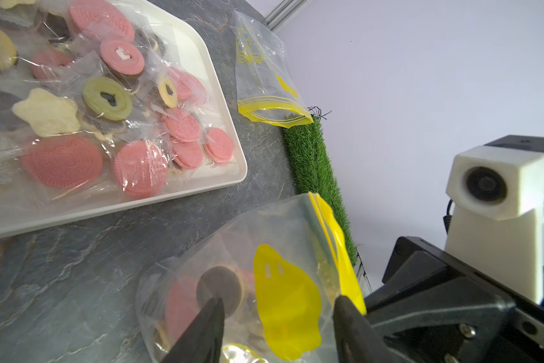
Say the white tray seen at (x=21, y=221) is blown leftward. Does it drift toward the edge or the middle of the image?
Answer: the edge
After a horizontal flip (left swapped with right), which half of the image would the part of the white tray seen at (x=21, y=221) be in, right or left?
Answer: right
